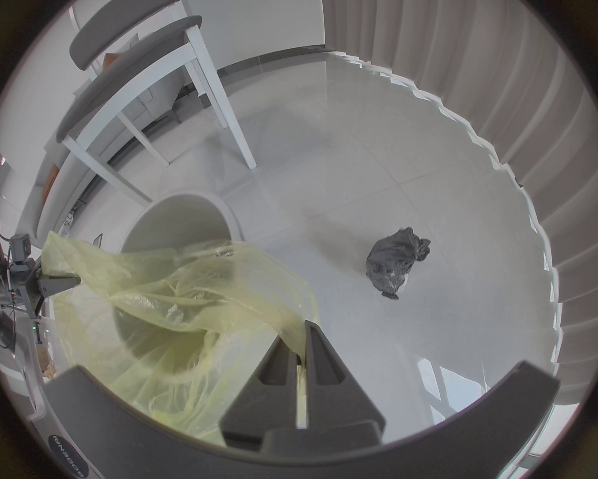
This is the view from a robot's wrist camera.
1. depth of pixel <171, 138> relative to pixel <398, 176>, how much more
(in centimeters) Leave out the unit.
27.6
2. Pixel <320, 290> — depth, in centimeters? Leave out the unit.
34.9
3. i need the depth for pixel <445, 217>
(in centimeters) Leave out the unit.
36.6
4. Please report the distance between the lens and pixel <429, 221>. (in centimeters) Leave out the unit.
36.9
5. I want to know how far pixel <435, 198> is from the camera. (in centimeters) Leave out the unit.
38.9
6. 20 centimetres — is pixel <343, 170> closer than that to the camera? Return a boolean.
false
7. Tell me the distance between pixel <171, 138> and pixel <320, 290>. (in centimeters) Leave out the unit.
113.3
